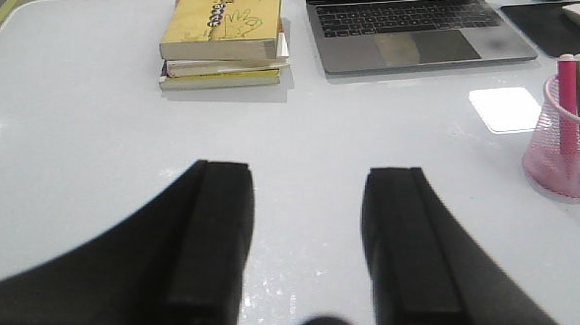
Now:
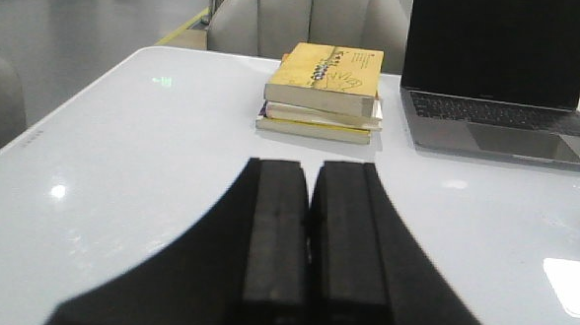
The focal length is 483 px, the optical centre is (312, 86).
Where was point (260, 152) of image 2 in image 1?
[172, 117]
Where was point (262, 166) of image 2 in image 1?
on the gripper
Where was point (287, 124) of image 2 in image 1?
[193, 80]
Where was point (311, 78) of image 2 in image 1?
[208, 25]
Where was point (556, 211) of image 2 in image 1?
[457, 118]
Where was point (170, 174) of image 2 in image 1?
[78, 170]
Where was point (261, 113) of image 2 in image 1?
[164, 73]
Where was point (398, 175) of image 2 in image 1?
[312, 113]
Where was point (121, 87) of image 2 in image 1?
[3, 67]
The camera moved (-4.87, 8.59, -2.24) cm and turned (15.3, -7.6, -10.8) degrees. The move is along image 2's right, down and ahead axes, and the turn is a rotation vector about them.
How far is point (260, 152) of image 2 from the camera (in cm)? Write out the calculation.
In image 1: (172, 117)
Lens distortion: small
With the camera's turn undone = (172, 117) rotated by (-15.3, 7.6, 10.8) degrees = (219, 226)
Disparity in y = 226 - 152 = 74 px
Pixels from centre = 226 - 86 = 140 px
Depth = (focal length * move down - pixels from centre * move ahead) / disparity = (483 * 8.59 - 140 * (-2.24)) / 74 = (4148.97 - (-313.6)) / 74 = 4462.57 / 74 = 60.3 cm
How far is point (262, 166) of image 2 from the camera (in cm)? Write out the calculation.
In image 1: it moves with the camera, so can't triangulate
Depth by eye ~ 11.1 cm
